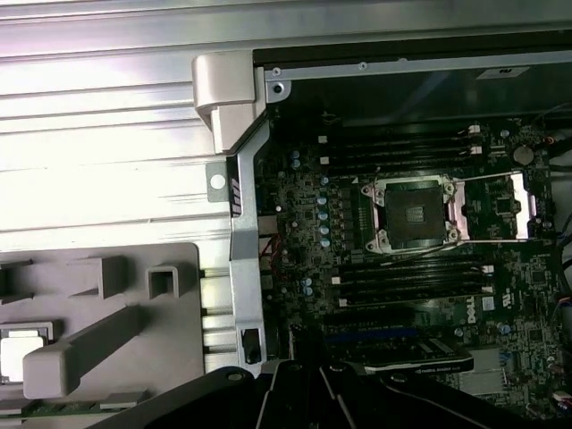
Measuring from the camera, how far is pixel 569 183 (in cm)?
36.7

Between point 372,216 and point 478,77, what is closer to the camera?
point 478,77

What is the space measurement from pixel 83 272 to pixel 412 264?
33.3 cm

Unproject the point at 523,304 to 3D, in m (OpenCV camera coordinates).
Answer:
(0.240, 0.083, 0.352)

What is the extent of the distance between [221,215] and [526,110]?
12.57 inches

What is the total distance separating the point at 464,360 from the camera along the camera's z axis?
28.2 centimetres

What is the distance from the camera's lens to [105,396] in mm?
359

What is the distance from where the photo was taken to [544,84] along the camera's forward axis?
269mm

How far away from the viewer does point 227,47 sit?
36.8cm

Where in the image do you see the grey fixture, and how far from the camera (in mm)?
(99,330), 282 mm

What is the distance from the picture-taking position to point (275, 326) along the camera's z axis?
0.324m

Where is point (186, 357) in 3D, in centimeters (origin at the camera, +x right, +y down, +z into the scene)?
(-10.0, 14.0, 36.1)

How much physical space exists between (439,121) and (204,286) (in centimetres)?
29.0

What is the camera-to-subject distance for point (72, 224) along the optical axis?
36.7 centimetres

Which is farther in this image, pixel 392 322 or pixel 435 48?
pixel 392 322

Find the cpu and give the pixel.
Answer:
[19,357]

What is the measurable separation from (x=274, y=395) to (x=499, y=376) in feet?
1.136

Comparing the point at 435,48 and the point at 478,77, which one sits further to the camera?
the point at 478,77

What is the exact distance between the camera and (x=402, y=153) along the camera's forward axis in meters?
0.351
